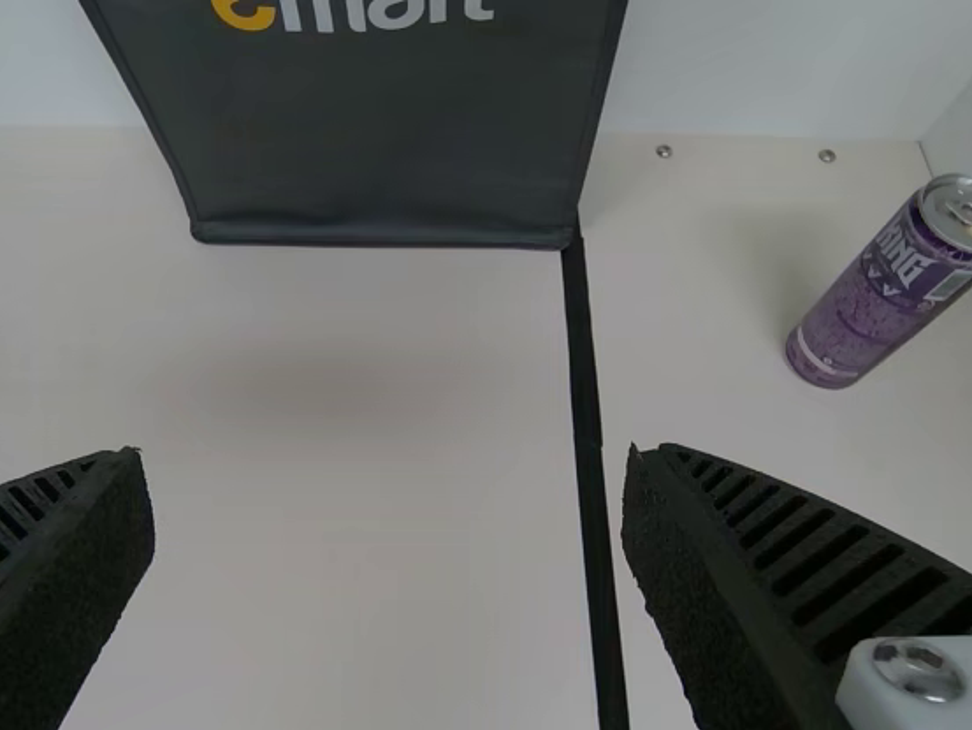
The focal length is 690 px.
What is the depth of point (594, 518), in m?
0.449
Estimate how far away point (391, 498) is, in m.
0.454
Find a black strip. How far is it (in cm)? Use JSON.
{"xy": [579, 312], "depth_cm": 51.6}
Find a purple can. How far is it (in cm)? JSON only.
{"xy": [937, 247], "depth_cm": 36.3}
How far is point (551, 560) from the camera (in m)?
0.437
